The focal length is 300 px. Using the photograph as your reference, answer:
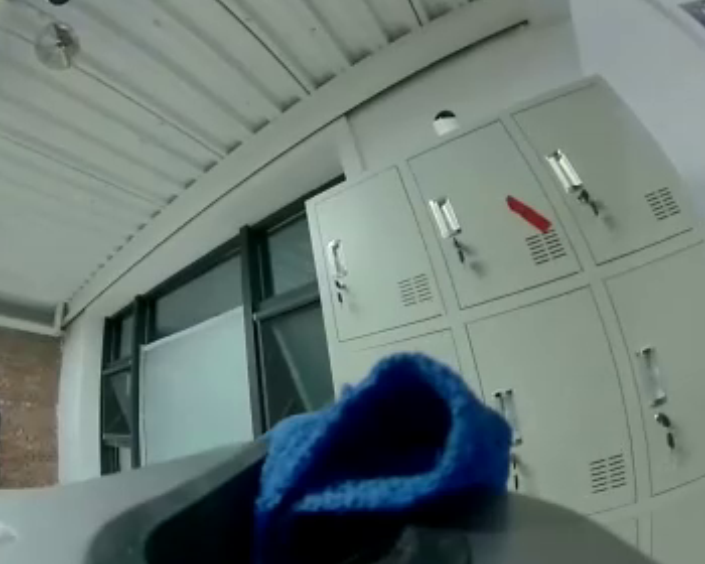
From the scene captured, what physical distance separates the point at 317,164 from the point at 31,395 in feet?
14.357

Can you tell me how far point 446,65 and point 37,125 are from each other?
2.309 m

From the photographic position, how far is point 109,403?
2.484m

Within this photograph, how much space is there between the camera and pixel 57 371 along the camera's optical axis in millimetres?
2773

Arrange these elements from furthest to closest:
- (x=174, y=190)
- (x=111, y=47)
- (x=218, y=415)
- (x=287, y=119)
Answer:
(x=174, y=190)
(x=218, y=415)
(x=287, y=119)
(x=111, y=47)

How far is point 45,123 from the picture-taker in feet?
3.582

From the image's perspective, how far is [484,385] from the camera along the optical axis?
0.572 metres

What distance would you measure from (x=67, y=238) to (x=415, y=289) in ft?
9.963

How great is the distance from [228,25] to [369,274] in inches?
55.51

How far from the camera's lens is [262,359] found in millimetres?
1764

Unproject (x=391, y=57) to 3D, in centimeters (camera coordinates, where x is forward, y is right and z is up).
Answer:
(146.5, 25.4, 120.3)

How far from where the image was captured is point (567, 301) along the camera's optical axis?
1.814 feet

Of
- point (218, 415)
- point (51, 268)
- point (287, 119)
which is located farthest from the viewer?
point (51, 268)

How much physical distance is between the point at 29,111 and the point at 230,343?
77.68 inches

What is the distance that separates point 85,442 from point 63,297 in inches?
75.35

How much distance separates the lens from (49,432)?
2.385m

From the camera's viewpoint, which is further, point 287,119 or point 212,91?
point 287,119

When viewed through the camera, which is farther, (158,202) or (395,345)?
(158,202)

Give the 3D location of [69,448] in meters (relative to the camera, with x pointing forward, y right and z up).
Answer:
(2.221, -3.119, -1.913)

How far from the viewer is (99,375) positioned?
2634 millimetres

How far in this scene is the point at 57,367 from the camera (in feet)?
9.152

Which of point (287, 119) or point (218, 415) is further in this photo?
point (218, 415)

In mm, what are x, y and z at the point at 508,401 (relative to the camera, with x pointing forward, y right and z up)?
(545, 304, -222)
